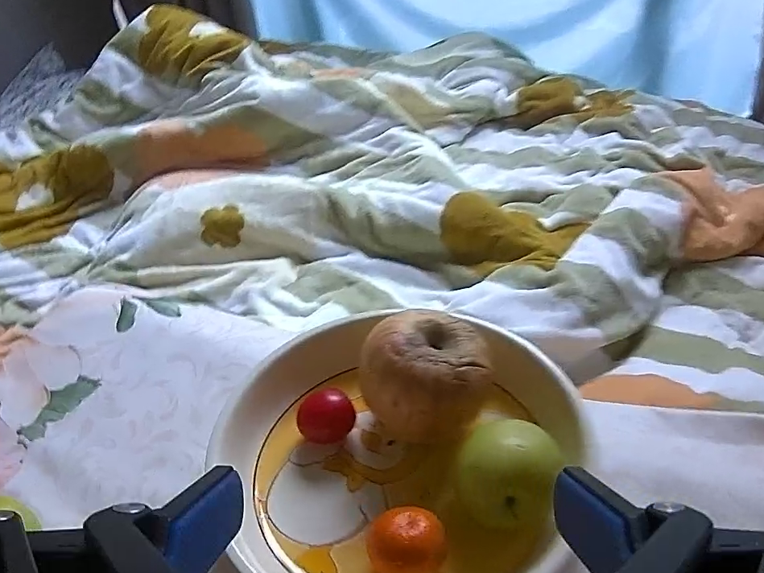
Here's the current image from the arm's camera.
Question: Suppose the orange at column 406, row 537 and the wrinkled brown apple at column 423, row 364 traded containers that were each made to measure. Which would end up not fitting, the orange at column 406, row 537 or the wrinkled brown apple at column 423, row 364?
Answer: The wrinkled brown apple

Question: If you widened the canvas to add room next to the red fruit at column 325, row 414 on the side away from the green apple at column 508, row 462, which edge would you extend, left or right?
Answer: Left

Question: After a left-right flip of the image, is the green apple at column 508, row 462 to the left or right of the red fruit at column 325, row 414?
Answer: Left

